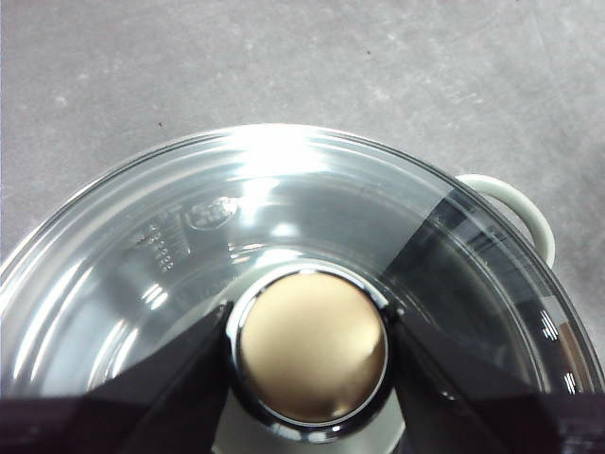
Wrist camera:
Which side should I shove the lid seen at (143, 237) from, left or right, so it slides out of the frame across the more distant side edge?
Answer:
left
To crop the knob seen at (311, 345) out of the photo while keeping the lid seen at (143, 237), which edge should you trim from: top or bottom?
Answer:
bottom
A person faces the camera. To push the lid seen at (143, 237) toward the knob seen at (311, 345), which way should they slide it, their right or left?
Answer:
left
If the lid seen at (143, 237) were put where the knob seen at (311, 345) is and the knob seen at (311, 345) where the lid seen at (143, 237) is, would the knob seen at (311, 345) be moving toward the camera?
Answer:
no
